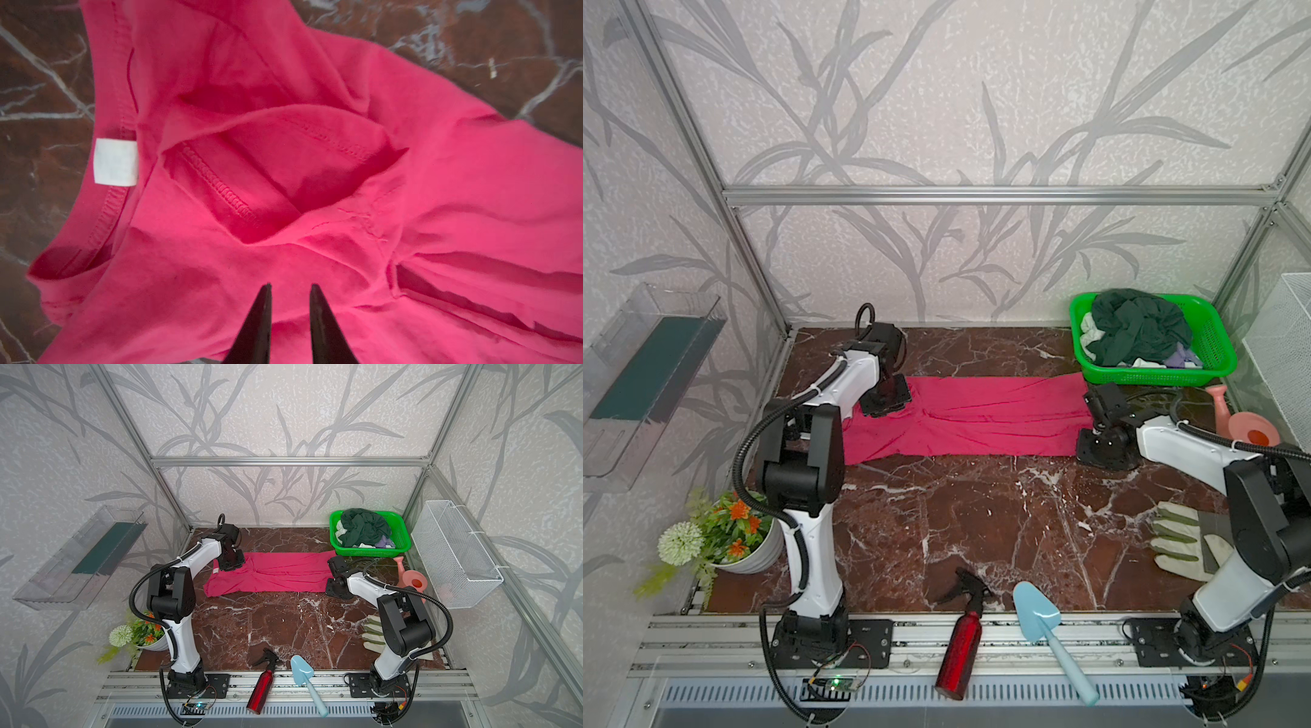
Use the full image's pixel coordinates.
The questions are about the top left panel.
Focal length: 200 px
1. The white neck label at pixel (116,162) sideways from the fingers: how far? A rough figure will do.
left: 0.10 m
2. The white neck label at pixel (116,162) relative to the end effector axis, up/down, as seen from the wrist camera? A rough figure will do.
up: 0.04 m
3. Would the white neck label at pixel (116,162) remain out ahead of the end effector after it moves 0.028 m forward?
yes
